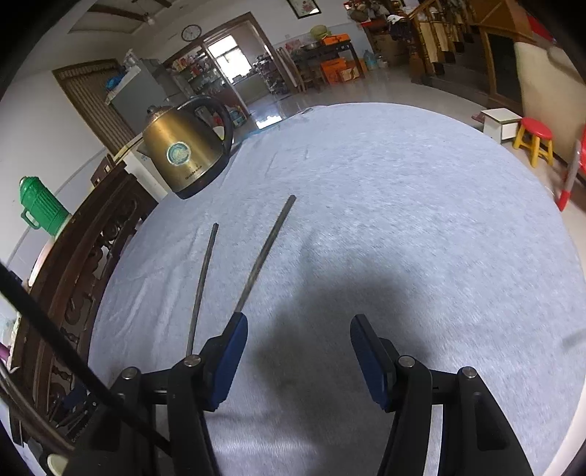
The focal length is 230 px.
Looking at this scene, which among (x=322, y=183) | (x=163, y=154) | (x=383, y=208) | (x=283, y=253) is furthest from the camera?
(x=163, y=154)

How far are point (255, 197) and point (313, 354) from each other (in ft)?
0.77

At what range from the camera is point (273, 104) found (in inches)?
129.58

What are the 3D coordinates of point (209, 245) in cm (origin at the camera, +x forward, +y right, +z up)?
(29.1, -11.9, 1.7)

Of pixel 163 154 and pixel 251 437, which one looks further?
pixel 163 154

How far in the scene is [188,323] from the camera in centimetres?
22.4

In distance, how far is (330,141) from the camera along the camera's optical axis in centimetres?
32.4

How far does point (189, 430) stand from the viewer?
1.64 inches

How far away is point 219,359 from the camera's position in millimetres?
75

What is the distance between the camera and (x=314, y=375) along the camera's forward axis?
0.14 meters

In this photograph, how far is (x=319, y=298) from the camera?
17.8cm

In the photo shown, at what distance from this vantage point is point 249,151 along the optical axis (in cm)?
44.7

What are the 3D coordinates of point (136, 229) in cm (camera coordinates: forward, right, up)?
(66.3, -58.3, 10.4)

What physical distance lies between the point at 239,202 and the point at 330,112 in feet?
0.97

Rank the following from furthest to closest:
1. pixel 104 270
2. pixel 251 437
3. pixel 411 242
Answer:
pixel 104 270
pixel 411 242
pixel 251 437

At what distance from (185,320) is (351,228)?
20.6cm

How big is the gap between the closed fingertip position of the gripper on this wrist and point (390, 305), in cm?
6.9

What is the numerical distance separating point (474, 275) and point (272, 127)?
1.753 feet

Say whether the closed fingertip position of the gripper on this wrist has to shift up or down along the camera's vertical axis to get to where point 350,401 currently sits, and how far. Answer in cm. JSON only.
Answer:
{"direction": "down", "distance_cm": 5.7}

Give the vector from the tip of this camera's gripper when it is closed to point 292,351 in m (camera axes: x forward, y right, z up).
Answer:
(0.031, -0.004, -0.034)

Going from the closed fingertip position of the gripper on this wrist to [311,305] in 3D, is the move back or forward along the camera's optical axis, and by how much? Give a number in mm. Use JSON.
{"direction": "forward", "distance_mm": 47}

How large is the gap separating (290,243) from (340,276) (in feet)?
0.22

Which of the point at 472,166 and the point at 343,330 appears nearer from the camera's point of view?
the point at 343,330

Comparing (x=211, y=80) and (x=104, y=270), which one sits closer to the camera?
(x=104, y=270)

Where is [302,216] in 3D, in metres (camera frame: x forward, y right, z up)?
(0.243, 0.007, 0.046)

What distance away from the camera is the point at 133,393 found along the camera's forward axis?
4.9 centimetres

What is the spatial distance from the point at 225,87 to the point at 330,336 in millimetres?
4525
